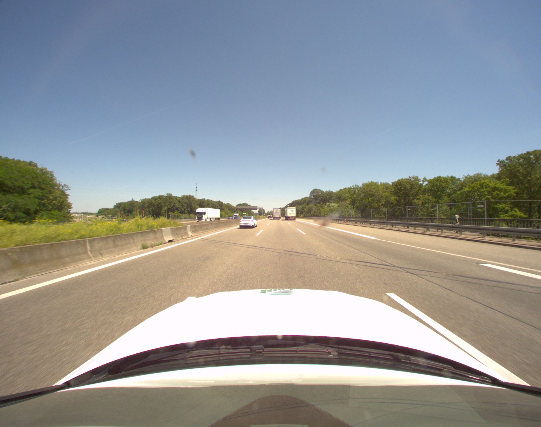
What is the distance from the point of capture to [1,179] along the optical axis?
81.9 ft

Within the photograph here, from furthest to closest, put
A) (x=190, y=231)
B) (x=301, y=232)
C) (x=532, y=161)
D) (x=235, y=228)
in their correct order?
(x=532, y=161), (x=235, y=228), (x=301, y=232), (x=190, y=231)

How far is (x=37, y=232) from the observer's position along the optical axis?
6678 mm

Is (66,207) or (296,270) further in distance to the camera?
(66,207)

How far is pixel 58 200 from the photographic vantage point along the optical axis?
196 feet

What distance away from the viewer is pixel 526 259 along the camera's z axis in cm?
650

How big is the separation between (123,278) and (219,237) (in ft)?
33.9

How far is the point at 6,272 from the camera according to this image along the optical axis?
5.05 m

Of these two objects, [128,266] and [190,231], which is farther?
[190,231]

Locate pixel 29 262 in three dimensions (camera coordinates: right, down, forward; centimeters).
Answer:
(-669, 136, 552)

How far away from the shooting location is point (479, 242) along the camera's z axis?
10170mm

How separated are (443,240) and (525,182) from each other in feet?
243

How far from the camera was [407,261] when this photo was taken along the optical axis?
6414 mm

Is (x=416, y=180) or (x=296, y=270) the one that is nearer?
(x=296, y=270)

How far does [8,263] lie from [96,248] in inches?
95.9

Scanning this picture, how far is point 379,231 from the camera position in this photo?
17.8 meters

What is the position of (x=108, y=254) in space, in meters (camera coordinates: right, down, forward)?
(-6.48, 1.64, 7.90)

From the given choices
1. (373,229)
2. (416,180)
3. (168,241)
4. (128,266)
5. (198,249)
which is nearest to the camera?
(128,266)

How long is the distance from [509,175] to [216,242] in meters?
84.7

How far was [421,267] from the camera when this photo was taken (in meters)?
5.75

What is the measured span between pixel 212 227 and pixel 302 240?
38.4 ft

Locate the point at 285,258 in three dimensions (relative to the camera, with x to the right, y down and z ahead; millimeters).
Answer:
(402, 1672, 7390)

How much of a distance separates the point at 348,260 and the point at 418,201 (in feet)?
278
